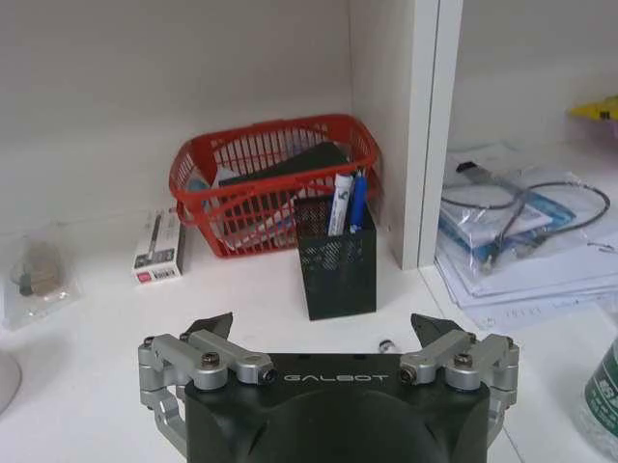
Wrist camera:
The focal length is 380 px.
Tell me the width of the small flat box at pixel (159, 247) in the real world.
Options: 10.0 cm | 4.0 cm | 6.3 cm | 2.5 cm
6.3 cm
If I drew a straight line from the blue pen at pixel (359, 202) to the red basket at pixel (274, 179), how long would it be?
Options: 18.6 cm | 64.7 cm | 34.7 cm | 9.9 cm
9.9 cm
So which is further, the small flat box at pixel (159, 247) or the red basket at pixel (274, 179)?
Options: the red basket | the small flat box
the small flat box
